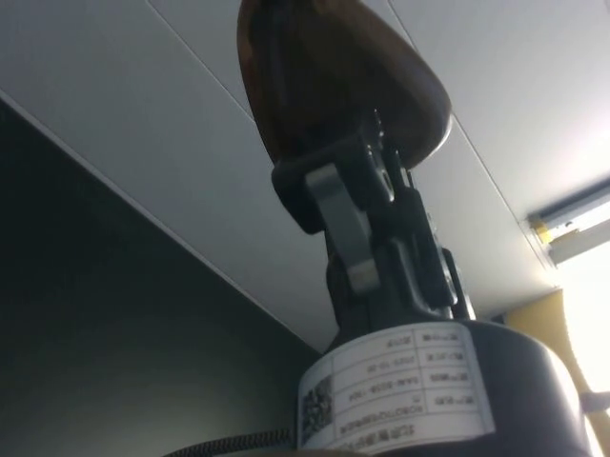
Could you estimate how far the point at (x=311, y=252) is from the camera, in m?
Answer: about 1.696 m
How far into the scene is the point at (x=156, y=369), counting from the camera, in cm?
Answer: about 134.8 cm
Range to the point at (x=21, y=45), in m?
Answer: about 1.217 m
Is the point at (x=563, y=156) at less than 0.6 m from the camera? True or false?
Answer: false
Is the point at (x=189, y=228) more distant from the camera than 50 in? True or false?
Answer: true
